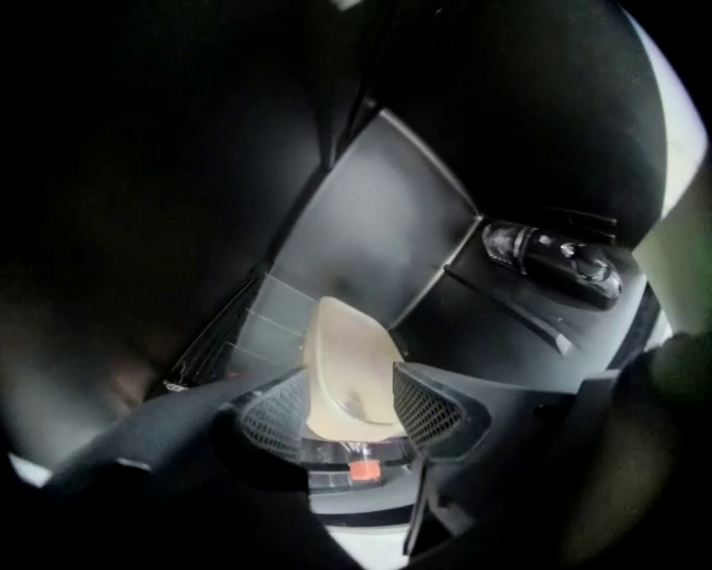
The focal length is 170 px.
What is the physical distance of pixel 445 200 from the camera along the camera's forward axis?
0.975 feet

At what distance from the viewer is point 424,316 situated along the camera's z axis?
34.2cm

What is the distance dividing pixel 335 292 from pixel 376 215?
17.1 cm

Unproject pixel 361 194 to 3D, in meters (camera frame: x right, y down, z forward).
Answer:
(0.008, -0.158, 0.276)

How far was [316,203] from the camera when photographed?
27.3 centimetres

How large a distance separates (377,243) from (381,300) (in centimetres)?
12.4

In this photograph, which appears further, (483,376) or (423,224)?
(423,224)

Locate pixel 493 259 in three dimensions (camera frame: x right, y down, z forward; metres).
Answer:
(0.250, -0.043, 0.257)

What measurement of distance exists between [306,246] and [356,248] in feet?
0.307

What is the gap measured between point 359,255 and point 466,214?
252mm

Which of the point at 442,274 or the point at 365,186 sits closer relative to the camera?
the point at 365,186

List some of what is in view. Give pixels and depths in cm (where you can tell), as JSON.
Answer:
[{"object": "grey back wall", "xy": [384, 223], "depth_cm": 30.2}, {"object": "black fitting", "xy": [555, 257]}, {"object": "ribbed clear shelf", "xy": [261, 324]}, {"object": "cream plastic container", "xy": [346, 369]}]

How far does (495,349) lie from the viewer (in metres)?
0.203

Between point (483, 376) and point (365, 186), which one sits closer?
point (483, 376)

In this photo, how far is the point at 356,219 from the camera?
0.293 meters

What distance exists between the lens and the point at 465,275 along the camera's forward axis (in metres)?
0.301

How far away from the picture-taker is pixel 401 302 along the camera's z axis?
37.2cm

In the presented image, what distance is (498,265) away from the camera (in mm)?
250
